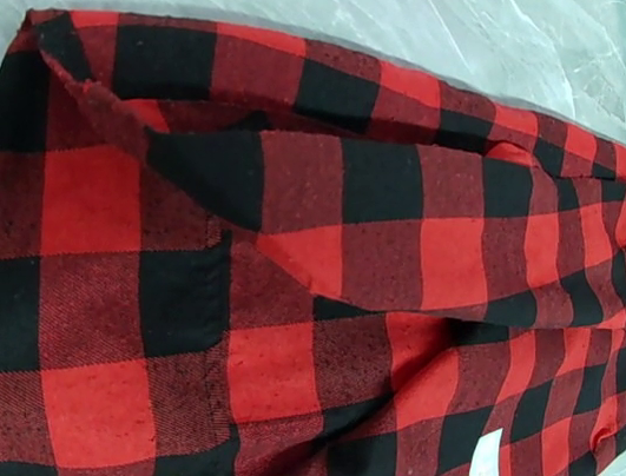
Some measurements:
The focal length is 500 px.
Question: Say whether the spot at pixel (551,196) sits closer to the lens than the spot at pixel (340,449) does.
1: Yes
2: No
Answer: 2

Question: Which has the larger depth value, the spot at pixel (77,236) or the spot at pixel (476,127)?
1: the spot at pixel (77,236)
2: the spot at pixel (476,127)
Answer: 2

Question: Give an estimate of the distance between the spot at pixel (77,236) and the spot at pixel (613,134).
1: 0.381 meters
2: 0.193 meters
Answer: 1

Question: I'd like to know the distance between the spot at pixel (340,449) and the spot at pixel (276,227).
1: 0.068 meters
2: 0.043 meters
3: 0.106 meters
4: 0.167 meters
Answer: 3

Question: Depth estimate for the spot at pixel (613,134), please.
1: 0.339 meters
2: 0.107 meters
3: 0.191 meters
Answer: 1

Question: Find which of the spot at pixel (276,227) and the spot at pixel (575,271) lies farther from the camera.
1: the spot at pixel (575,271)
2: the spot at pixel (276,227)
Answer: 1

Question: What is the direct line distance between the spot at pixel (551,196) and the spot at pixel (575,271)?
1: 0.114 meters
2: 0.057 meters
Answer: 2

